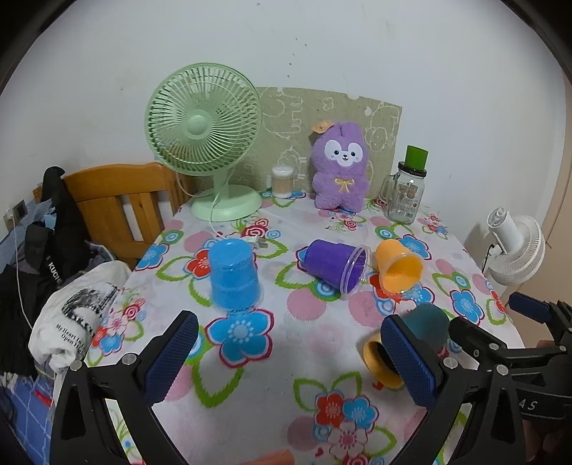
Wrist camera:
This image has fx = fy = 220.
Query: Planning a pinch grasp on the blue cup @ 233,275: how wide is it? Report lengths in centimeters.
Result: Roughly 5.9 centimeters
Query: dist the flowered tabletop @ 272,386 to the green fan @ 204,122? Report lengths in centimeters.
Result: Roughly 38.3 centimeters
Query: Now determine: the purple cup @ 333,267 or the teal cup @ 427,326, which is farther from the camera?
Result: The purple cup
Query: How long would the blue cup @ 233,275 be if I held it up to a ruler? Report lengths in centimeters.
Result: Roughly 9.3 centimeters
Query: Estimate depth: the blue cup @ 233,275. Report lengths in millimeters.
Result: Roughly 244 millimeters
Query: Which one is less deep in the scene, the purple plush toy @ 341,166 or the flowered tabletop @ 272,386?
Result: The flowered tabletop
